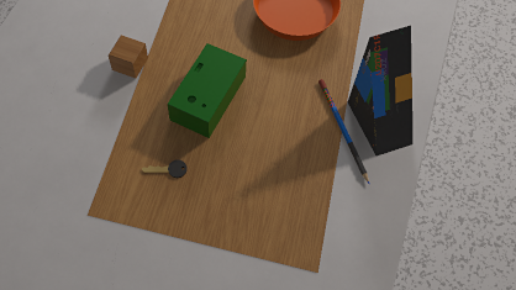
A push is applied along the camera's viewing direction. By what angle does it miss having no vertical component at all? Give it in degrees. Roughly 63°.
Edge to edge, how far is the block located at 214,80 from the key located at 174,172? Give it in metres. Roughly 0.04 meters.
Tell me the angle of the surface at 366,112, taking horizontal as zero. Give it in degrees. Roughly 90°.
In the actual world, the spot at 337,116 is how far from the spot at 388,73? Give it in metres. Roughly 0.09 meters.
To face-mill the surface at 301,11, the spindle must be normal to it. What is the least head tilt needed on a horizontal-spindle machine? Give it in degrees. Roughly 90°.
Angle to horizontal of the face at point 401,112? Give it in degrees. Roughly 59°.
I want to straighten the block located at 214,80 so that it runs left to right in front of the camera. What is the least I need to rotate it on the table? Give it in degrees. Roughly 64°.
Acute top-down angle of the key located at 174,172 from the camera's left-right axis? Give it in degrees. Roughly 7°.
